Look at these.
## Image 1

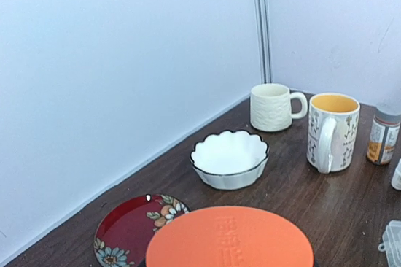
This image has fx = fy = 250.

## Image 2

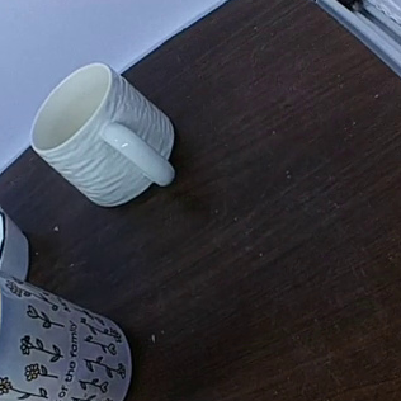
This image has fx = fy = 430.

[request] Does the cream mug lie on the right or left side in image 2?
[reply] Left.
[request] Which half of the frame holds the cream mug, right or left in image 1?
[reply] Right.
